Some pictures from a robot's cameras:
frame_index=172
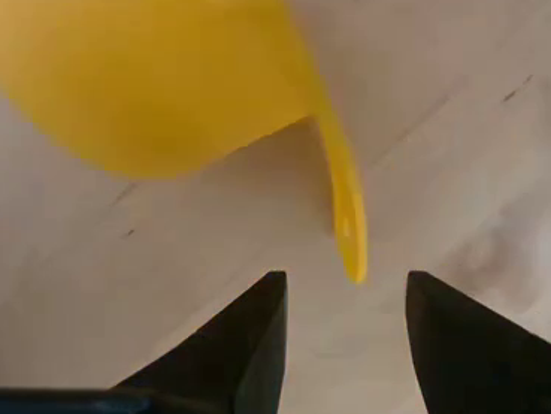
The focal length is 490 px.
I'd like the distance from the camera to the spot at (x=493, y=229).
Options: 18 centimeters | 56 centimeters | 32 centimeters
18 centimeters
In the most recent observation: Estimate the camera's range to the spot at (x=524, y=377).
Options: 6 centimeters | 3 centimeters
6 centimeters
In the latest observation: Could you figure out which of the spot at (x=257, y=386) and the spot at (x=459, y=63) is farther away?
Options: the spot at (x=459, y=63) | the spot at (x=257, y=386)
the spot at (x=459, y=63)
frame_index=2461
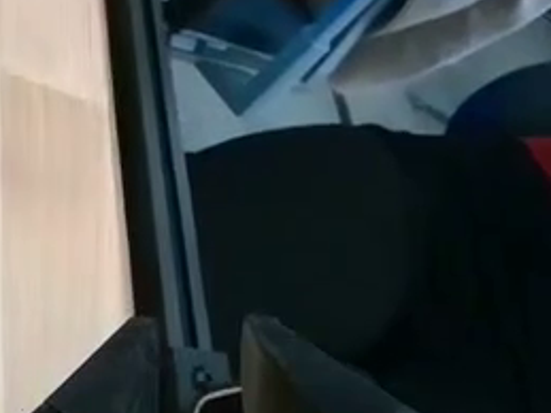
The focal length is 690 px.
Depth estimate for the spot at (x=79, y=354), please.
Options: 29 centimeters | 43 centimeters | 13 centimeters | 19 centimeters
19 centimeters
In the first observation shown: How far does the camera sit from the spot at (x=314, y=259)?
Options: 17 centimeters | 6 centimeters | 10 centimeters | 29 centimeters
17 centimeters
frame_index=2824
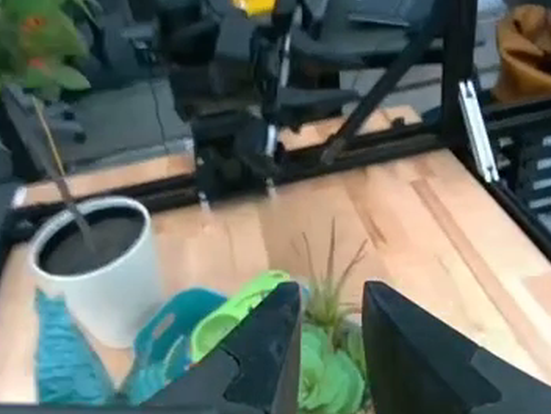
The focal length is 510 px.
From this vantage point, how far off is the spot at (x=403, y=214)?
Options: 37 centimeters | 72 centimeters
72 centimeters
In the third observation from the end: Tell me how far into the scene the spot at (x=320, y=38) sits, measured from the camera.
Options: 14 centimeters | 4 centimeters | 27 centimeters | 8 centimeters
14 centimeters
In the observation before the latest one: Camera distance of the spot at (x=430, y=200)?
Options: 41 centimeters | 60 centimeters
60 centimeters
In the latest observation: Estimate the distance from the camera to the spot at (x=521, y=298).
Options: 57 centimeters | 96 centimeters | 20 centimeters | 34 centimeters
57 centimeters
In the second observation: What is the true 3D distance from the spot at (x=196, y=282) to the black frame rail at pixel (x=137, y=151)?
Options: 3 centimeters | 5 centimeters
5 centimeters
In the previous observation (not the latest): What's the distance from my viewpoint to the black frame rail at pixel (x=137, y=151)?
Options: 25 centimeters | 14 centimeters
25 centimeters
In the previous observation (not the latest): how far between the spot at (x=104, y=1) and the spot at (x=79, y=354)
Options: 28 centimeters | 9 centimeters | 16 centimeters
16 centimeters
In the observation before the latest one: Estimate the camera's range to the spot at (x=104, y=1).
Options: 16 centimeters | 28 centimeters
28 centimeters
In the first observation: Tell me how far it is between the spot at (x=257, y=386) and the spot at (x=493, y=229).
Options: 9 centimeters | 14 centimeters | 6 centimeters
14 centimeters
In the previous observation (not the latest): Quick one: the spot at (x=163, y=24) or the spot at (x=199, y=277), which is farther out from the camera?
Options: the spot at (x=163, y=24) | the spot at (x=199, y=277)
the spot at (x=163, y=24)
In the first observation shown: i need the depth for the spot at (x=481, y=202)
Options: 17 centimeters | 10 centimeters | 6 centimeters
17 centimeters
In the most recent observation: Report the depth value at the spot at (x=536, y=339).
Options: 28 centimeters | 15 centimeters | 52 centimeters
52 centimeters
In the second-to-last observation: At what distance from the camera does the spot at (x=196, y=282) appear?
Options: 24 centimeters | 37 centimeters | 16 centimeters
24 centimeters
